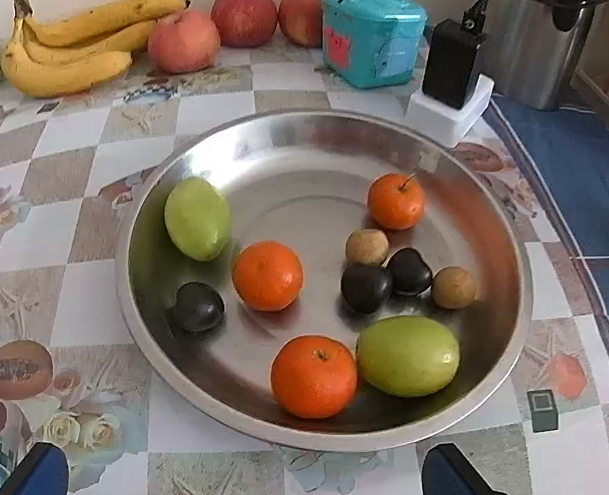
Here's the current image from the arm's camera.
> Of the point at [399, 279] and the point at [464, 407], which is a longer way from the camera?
the point at [399, 279]
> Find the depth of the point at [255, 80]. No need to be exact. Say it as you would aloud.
thirty-eight centimetres
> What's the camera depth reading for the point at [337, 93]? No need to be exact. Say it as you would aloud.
thirty-eight centimetres
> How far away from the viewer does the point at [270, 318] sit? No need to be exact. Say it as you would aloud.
twenty-three centimetres
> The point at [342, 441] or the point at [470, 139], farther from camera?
the point at [470, 139]
